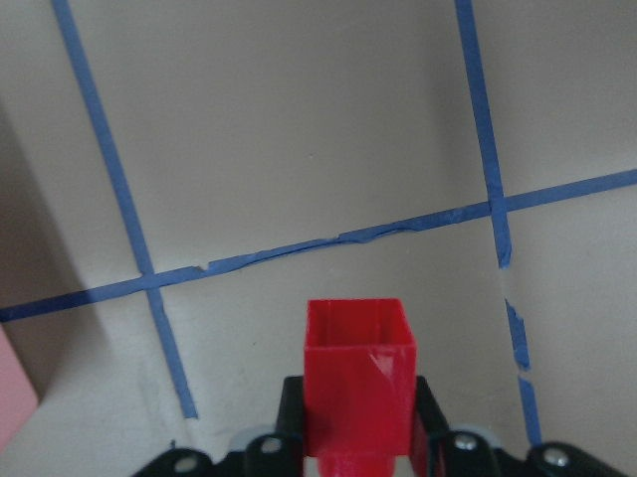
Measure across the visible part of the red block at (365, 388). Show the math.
Physical span ≈ 3.2 cm
Opposite edges: (304, 388), (414, 388)
Span in pixels = 414 − 304 = 110 px
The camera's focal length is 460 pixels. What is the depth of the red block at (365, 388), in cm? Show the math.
Depth = focal length × physical span ÷ span in pixels = 460 × 3.2 ÷ 110 = 13.4 cm
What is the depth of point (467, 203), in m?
0.296
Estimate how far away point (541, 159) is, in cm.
29.1
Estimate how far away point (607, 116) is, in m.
0.287
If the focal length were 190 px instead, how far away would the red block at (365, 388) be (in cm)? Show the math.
Depth = focal length × physical span ÷ span in pixels = 190 × 3.2 ÷ 110 = 5.5 cm
